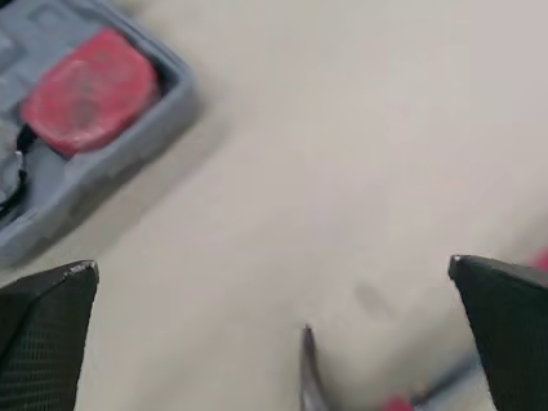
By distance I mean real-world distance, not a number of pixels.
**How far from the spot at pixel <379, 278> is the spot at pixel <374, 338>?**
21 millimetres

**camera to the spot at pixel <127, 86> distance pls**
218 millimetres

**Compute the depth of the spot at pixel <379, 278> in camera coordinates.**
178 millimetres

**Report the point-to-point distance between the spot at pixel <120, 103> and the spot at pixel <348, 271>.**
117 millimetres

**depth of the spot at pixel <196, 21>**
256 millimetres

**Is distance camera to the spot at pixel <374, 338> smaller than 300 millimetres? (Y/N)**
Y

